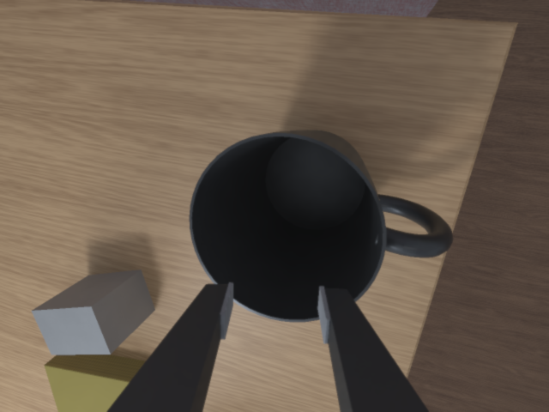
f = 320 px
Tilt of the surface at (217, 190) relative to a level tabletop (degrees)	87
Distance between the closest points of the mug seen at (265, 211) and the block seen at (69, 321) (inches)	5.2
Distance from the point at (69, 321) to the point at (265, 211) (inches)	6.6
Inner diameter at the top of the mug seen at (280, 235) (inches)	3.1
